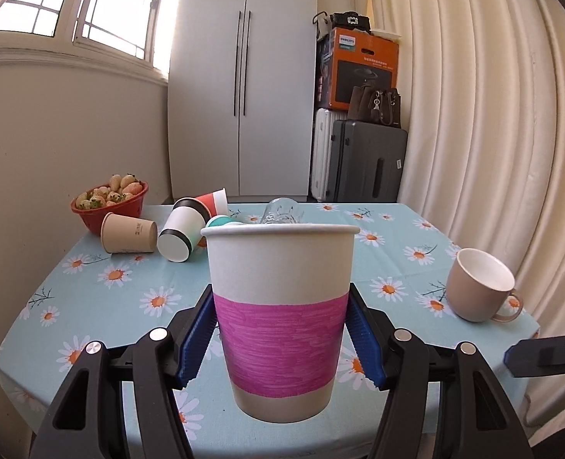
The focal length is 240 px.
Q1. What is the true 3D distance from the orange carton located at (362, 67) to the surface at (300, 378)? No need to be exact. Reply in plain English.
A1. The vector from the orange carton located at (362, 67) to the surface at (300, 378) has a length of 60 inches.

Q2. Quick one: depth of the orange carton located at (362, 67)? No need to be exact. Reply in plain English.
A2. In camera coordinates, the orange carton located at (362, 67) has a depth of 44 inches.

Q3. How far is the tan paper cup located at (129, 238) from where the picture was taken? No need to be exact. Reply in plain English.
A3. The tan paper cup located at (129, 238) sits 13 inches from the camera.

Q4. The pink-banded paper cup located at (281, 318) or the surface at (316, 148): which one is nearer the camera? Reply in plain English.
A4. Comparing how far the pink-banded paper cup located at (281, 318) and the surface at (316, 148) are from the camera, the nearer is the pink-banded paper cup located at (281, 318).

Q5. depth of the surface at (300, 378)
No need to be exact. Reply in plain English.
A5. The surface at (300, 378) lies at roughly 3 inches from the camera.

